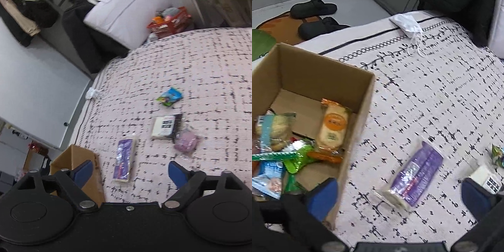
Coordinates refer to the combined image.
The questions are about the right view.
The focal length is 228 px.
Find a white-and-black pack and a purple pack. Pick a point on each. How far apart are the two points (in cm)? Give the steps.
White-and-black pack: pixel (486, 179), depth ~ 34.3 cm
Purple pack: pixel (415, 174), depth ~ 30.5 cm
Difference in the image plane ~ 12.2 cm
Depth difference = 34.3 - 30.5 = 3.8 cm
Straight-line distance = sqrt(difference in the image plane**2 + depth difference**2) = sqrt(12.2**2 + 3.8**2) = 12.8 cm
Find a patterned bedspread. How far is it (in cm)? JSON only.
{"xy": [448, 95], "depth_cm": 44.6}
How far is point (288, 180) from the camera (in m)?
0.24
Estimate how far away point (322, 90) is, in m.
0.32
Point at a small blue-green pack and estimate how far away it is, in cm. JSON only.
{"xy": [502, 157], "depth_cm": 37.9}
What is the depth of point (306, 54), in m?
0.27
